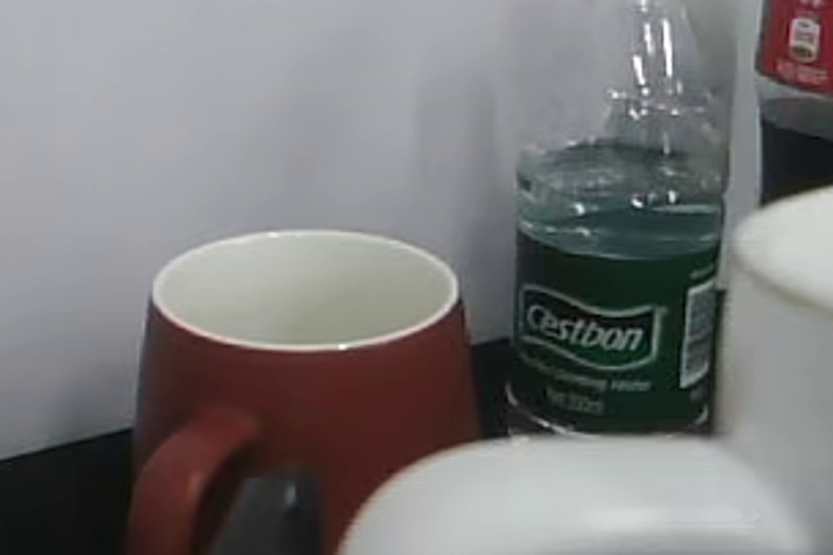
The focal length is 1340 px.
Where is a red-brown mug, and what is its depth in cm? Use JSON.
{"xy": [241, 403], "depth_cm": 16.8}
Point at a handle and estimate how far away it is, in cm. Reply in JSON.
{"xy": [173, 504], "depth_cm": 15.6}
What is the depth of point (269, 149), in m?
0.244
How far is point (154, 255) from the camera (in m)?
0.241
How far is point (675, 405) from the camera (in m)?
0.206
